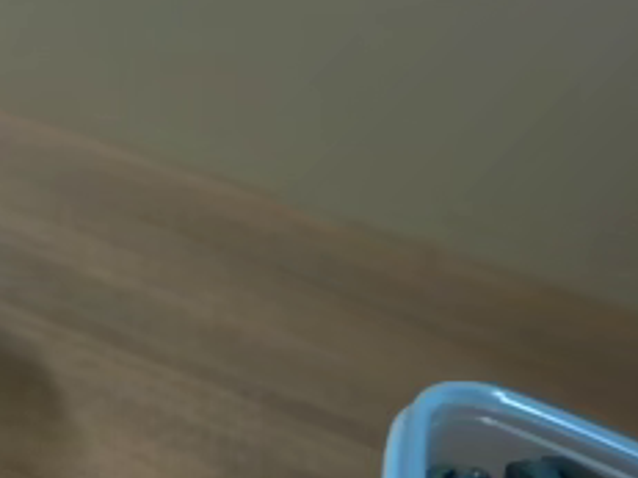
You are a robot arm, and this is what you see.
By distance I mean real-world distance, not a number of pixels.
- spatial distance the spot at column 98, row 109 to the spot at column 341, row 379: 28 cm
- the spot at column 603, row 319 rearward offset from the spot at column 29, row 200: 12 cm
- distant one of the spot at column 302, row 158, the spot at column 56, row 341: the spot at column 302, row 158
